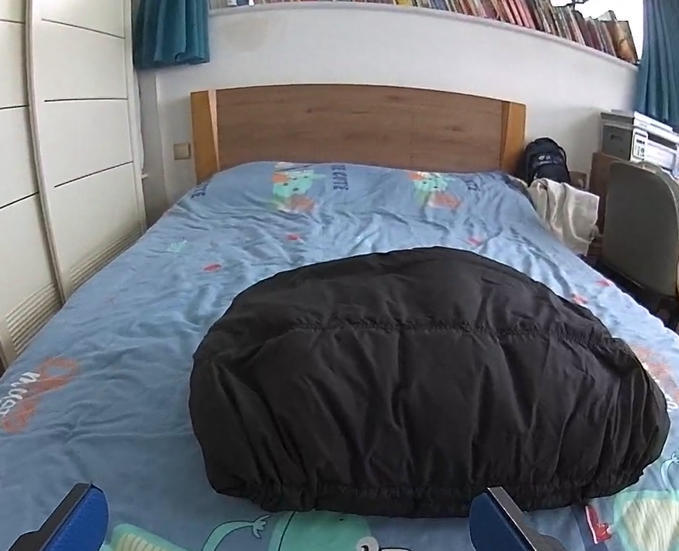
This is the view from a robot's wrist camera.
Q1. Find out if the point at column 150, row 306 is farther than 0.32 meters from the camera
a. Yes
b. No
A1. a.

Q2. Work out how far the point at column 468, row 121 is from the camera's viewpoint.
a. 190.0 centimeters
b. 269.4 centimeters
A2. a.

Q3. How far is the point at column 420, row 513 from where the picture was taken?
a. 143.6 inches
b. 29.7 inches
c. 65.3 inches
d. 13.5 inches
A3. d.

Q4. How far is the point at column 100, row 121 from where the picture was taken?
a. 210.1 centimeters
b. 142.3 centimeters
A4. b.

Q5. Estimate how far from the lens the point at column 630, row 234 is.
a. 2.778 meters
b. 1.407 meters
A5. b.

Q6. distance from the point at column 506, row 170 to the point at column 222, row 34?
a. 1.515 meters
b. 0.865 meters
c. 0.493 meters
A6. a.

